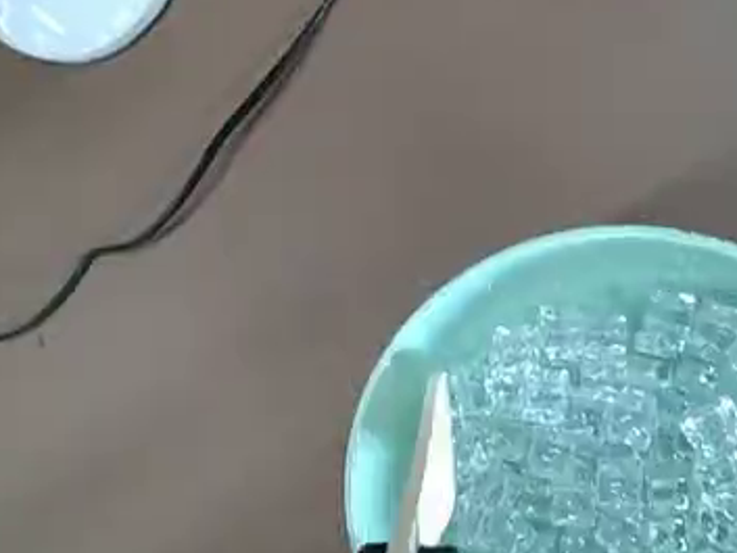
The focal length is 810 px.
### Compared with point (483, 234), is point (174, 282) closer to the camera?
No

### how far is point (483, 234) from point (623, 109) in real life
A rough figure will do. Spell it out.
Eight centimetres

### What's the z-distance of point (241, 403) from the camera? A rough figure will do. Spell it out.
Forty-two centimetres

### How far is point (38, 347) from where the picture was taken? A rough figure will do. Spell it out.
Forty-six centimetres

### Along the viewing direction, how far away is point (704, 291)? A rough figure will do. Spell it out.
Twenty-nine centimetres

### How far is point (623, 109) from where the picture was taken? A rough figure will do. Spell it out.
Thirty-four centimetres

### Tell me how far into the scene point (485, 533) sits, measured from the camera. A rough figure will do. Spell it out.
Thirty-three centimetres

### Give the 3D distance separating point (241, 403) and point (38, 347). A rough figure will do. Spell it out.
Thirteen centimetres

